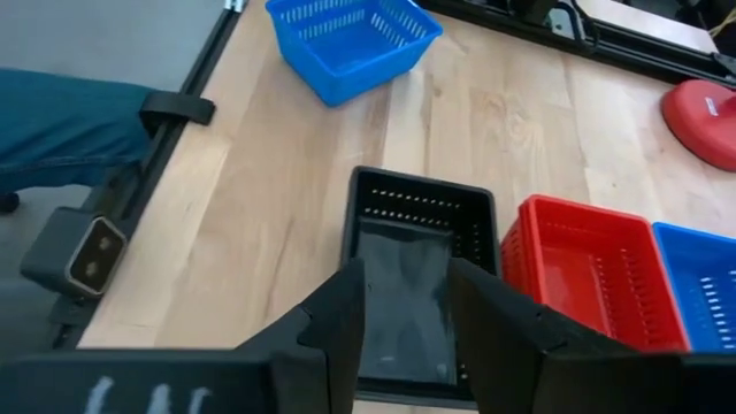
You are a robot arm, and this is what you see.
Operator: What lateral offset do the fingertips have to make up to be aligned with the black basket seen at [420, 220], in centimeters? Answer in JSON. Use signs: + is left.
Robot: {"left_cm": -3.2}
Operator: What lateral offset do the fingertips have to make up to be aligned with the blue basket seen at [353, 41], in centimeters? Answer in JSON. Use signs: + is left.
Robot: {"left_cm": 3.1}
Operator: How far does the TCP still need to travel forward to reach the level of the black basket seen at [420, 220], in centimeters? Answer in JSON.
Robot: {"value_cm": 20.0}
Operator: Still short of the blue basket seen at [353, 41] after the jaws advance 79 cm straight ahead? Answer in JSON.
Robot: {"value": false}
